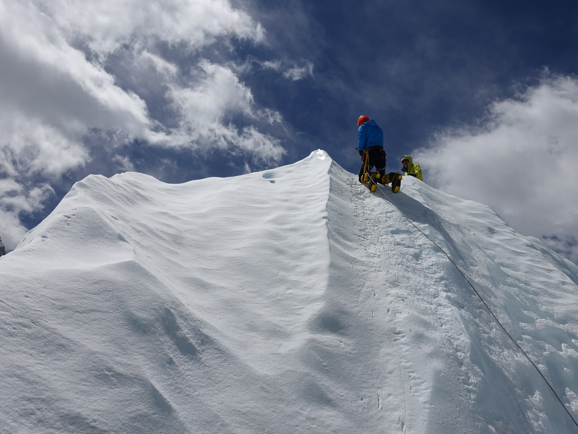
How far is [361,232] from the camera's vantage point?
5.43 metres

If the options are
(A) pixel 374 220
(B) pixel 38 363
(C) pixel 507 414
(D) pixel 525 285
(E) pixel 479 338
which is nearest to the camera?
(B) pixel 38 363

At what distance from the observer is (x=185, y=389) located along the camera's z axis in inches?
89.7

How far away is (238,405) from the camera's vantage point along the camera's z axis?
230 cm

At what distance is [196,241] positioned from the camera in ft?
14.9

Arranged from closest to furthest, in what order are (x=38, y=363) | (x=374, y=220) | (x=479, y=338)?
(x=38, y=363) < (x=479, y=338) < (x=374, y=220)

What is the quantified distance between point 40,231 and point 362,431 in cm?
350

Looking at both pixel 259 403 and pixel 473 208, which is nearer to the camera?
pixel 259 403

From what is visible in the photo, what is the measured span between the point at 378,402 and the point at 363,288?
145cm

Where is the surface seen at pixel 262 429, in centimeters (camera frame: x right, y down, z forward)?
(-18, 143, 222)

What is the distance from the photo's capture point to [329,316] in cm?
333

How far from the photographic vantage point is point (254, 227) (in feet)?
16.9

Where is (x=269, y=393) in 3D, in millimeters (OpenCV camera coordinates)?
(-142, 1317, 2457)

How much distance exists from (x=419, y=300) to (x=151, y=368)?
294 cm

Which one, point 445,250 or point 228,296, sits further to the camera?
point 445,250

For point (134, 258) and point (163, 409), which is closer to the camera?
point (163, 409)

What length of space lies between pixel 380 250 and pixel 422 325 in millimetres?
1604

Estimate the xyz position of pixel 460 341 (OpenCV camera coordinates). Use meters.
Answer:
(1.73, 1.25, 3.26)

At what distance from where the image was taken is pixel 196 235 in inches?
185

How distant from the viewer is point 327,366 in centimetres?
284

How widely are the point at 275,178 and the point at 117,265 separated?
226 inches

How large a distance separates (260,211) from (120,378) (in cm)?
399

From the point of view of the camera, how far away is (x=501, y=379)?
10.2 feet
